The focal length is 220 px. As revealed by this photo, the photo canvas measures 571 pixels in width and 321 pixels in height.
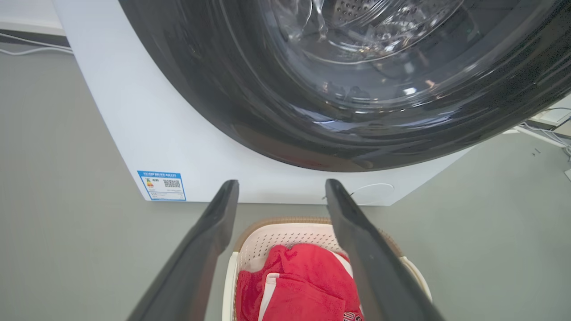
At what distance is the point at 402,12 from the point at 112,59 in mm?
295

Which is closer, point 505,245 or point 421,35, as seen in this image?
point 421,35

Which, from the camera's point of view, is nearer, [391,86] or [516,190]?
[391,86]

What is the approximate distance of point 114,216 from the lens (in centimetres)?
41.7

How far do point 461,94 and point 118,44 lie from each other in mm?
370

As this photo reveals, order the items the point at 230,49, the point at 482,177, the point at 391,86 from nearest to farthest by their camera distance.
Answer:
the point at 230,49, the point at 391,86, the point at 482,177

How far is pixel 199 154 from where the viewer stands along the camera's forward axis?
0.320m

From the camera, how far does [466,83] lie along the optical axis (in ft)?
0.838

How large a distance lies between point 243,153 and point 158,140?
116 millimetres

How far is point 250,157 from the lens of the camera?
0.336 m

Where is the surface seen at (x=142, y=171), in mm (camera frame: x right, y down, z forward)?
(-228, 27, 347)

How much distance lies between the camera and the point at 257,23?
0.188 metres

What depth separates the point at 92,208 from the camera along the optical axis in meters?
0.417

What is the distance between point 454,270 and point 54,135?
101.8 centimetres

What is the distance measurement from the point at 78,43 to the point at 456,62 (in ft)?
1.309

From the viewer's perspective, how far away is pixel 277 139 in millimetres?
268

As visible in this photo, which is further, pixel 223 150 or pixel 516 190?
pixel 516 190

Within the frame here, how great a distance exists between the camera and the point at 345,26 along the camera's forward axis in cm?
23.0

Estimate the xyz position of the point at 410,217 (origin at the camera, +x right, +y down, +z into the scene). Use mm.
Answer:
(337, 169, 572)

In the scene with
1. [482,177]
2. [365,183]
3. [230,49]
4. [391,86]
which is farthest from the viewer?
[482,177]

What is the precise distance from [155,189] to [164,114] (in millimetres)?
196

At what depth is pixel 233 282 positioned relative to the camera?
0.278 metres

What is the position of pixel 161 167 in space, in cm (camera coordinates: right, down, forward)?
(-19.3, 2.0, 34.1)
